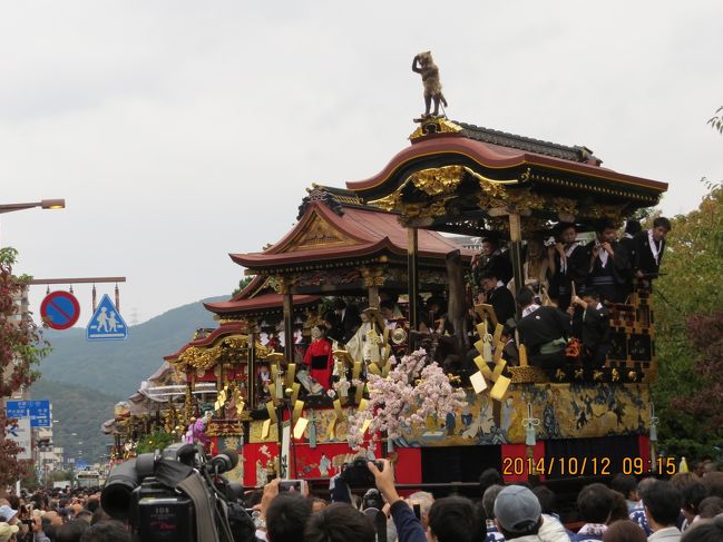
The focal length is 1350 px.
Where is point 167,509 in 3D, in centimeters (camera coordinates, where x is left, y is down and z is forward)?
(80, 98, 554)

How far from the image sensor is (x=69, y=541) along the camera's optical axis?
9.78m

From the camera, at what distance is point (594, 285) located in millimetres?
20970

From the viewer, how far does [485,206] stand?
67.1 ft

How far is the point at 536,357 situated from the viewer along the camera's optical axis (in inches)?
751

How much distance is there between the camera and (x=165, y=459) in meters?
5.83

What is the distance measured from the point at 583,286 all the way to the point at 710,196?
11.3 metres

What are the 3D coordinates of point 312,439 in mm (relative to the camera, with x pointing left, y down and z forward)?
(808, 2774, 22265)

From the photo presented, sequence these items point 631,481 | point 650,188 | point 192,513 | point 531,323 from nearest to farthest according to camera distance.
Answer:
point 192,513, point 631,481, point 531,323, point 650,188

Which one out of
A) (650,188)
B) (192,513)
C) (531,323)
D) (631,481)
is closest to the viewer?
(192,513)

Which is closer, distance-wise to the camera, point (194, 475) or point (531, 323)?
point (194, 475)

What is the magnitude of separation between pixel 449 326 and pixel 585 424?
2852mm

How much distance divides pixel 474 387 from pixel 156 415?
41.6 meters

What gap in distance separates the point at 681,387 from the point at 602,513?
54.6 ft

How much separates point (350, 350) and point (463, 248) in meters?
6.04

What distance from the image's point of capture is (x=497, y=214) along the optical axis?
66.3 feet

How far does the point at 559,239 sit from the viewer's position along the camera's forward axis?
21892 millimetres

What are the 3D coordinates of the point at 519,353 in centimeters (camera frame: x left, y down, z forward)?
(-226, 118, 1933)

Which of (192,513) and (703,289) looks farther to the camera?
(703,289)

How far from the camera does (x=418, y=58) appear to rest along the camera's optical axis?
21360mm

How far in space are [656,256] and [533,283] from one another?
95.8 inches

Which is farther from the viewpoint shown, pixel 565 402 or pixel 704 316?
pixel 704 316

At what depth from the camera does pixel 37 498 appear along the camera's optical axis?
70.9 feet
